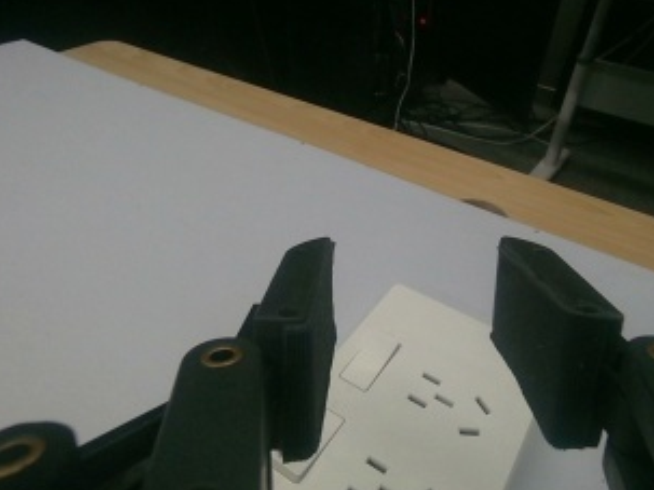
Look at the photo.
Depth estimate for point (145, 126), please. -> 420 millimeters.
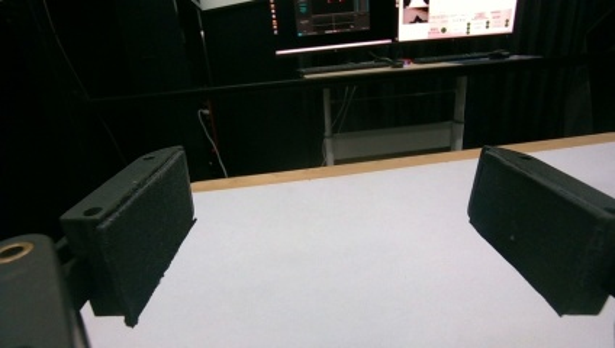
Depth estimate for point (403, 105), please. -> 2191 millimeters.
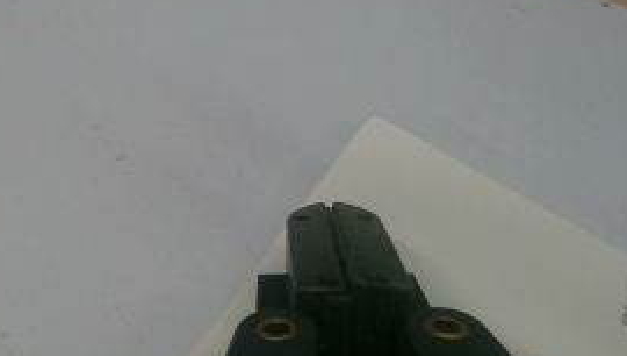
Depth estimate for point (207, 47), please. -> 184 millimeters.
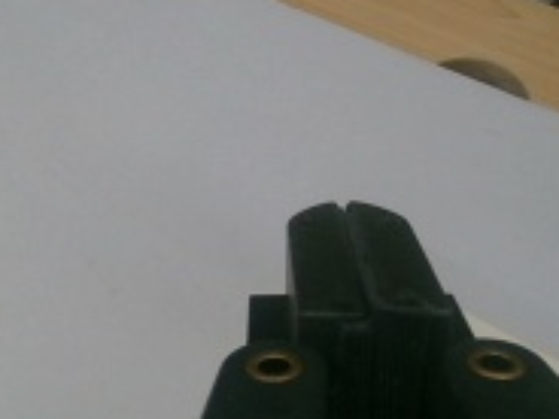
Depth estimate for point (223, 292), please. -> 221 millimeters.
